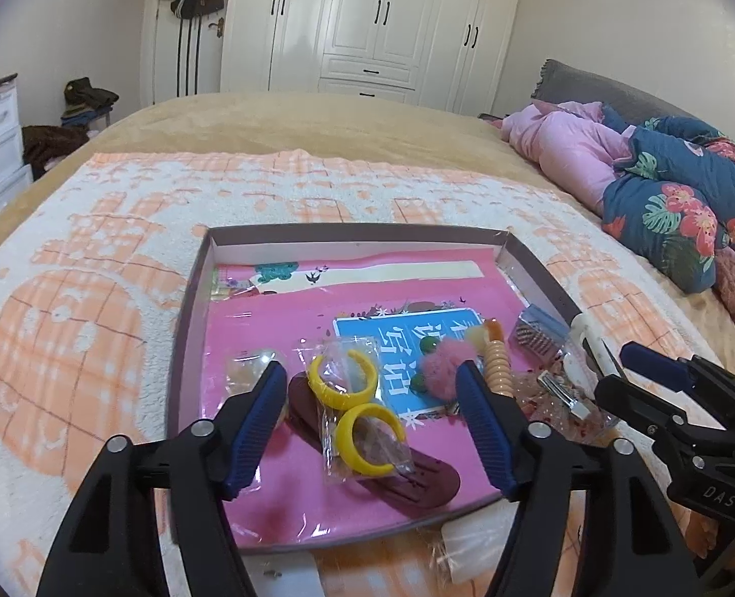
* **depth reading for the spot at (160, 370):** 16.9 centimeters.
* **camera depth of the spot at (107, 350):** 16.2 centimeters.
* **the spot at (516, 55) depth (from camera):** 187.1 centimeters.
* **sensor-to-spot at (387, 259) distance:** 28.6 centimeters.
